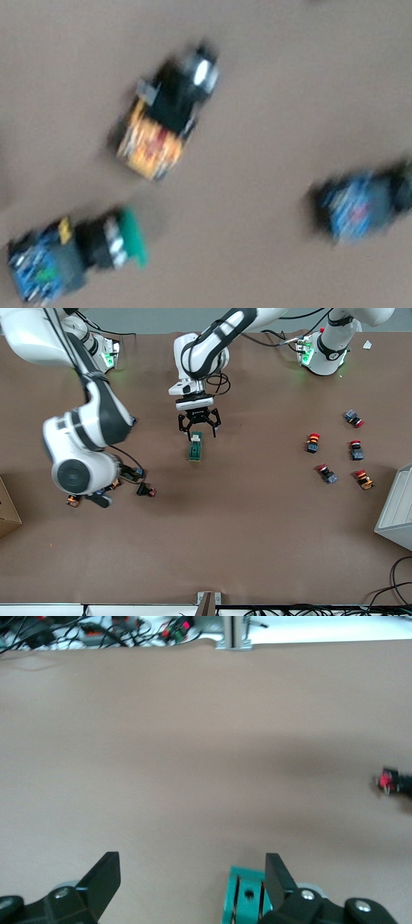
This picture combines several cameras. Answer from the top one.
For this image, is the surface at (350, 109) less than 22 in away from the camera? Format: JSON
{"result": true}
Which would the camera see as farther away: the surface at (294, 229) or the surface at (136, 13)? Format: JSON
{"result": "surface at (294, 229)"}
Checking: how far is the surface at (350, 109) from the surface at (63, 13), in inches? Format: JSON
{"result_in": 7.4}
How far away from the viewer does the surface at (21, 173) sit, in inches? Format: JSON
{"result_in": 13.5}
